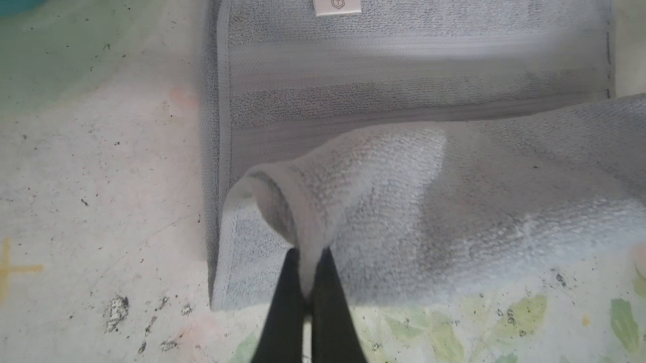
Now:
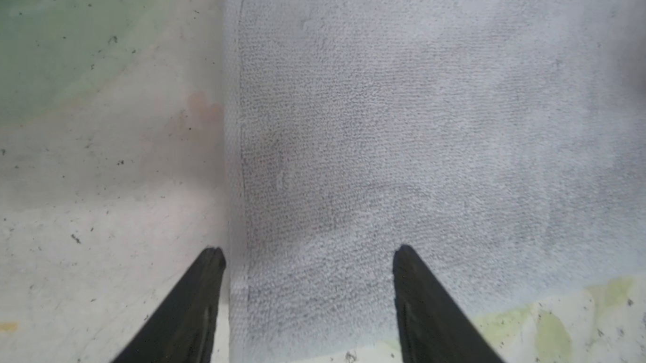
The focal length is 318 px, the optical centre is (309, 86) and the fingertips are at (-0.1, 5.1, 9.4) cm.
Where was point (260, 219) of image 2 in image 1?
[235, 186]
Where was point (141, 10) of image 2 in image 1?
[129, 22]
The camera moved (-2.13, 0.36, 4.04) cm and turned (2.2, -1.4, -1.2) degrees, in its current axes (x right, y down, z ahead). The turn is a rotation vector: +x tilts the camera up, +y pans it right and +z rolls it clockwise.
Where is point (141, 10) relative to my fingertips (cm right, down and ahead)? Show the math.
Same point in image 1: (129, 22)
Lens distortion: small
With the camera's turn undone = (129, 22) rotated by (-2.2, 1.4, 1.2) degrees = (142, 32)
Disparity in y = 32 - 10 = 22 px
Pixels from centre = 32 - 86 = -54 px
Depth = (focal length * move down - pixels from centre * move ahead) / disparity = (318 * 0.36 - (-54) * 4.04) / 22 = (114.48 - (-218.16)) / 22 = 332.64 / 22 = 15.1 cm
Right of the camera ~ -7.9 cm
Down from the camera ~ -3.4 cm
Offset = (right, down, depth) - fingertips = (-7.9, -3.4, 15.1) - (-0.1, 5.1, 9.4) = (-7.8, -8.5, 5.7) cm
Would closing now pinch that exact spot? no
